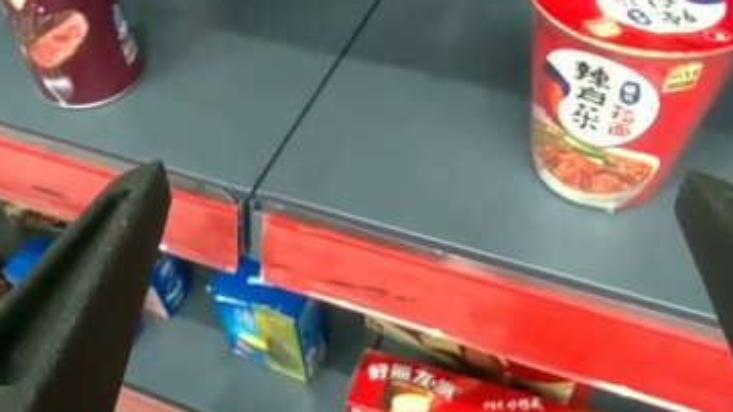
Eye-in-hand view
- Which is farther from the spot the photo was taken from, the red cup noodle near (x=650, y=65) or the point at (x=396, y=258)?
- The point at (x=396, y=258)
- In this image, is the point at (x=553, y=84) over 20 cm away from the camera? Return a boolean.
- True
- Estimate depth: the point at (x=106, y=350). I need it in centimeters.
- 9.4 cm
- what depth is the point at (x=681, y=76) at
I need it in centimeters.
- 26.0 cm
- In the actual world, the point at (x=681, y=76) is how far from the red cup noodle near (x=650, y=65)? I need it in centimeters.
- 1.5 cm
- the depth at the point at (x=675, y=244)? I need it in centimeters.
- 32.1 cm
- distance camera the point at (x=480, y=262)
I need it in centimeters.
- 32.5 cm
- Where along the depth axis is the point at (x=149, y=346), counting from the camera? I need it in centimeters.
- 76.3 cm
